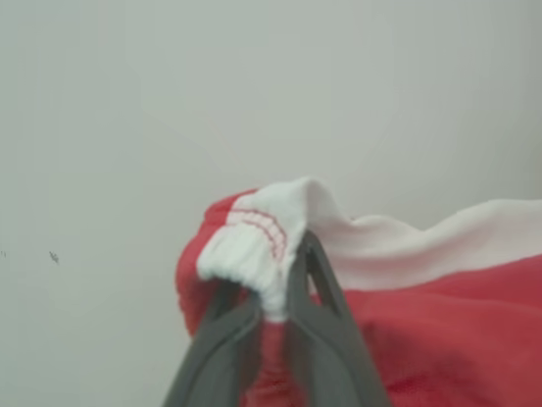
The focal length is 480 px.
Estimate how far from the lens the point at (325,123) is.
A. 83 millimeters
B. 258 millimeters
C. 147 millimeters
D. 454 millimeters
Answer:
D.
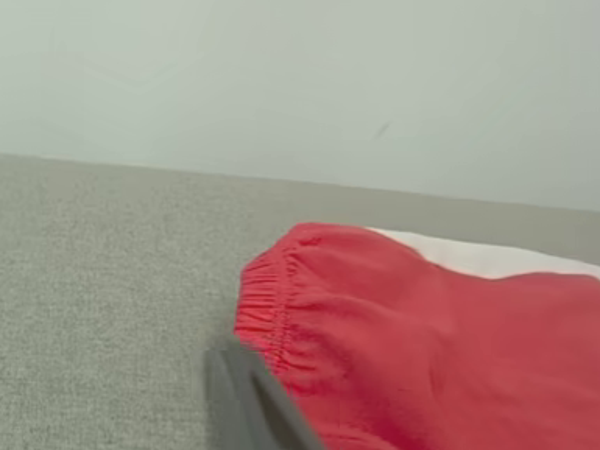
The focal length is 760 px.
Estimate how far from the lens the point at (374,362) is.
A. 931 millimeters
B. 258 millimeters
C. 490 millimeters
Answer:
B.
